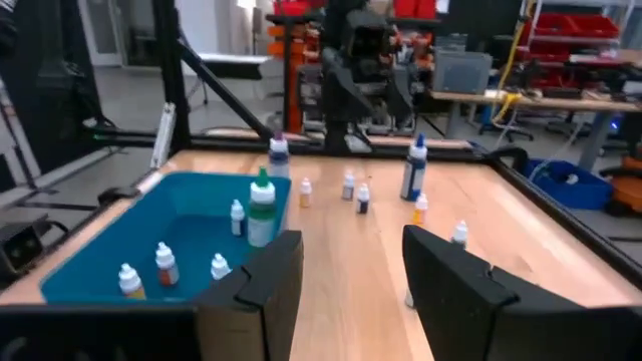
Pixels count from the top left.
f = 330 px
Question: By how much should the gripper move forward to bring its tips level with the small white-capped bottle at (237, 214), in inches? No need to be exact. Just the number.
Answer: 12

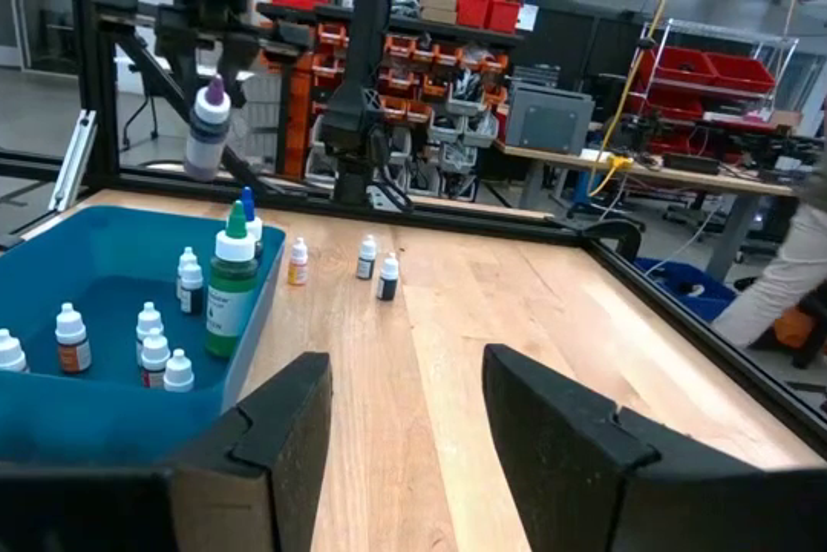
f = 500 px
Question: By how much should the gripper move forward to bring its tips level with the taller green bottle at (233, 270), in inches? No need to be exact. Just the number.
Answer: 9

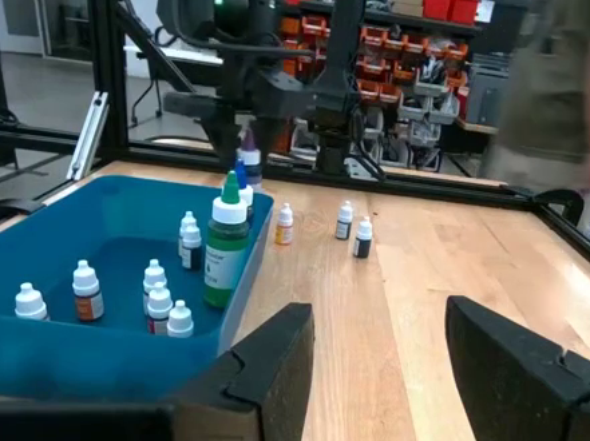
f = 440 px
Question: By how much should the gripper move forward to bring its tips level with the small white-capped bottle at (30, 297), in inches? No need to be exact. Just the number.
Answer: 6

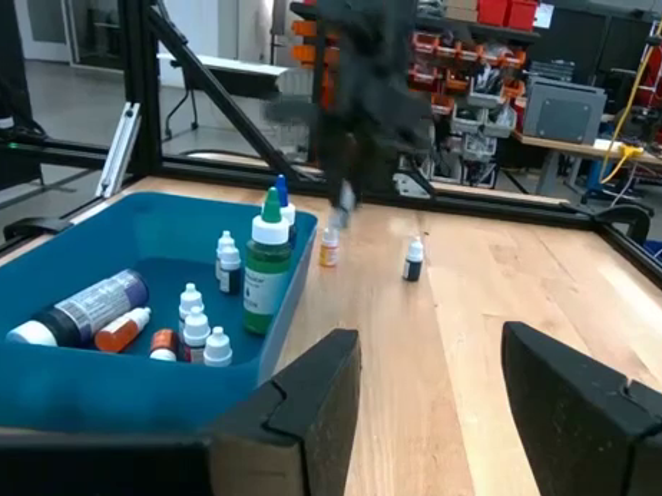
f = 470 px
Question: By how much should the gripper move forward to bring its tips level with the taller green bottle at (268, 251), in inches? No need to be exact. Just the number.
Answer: 9

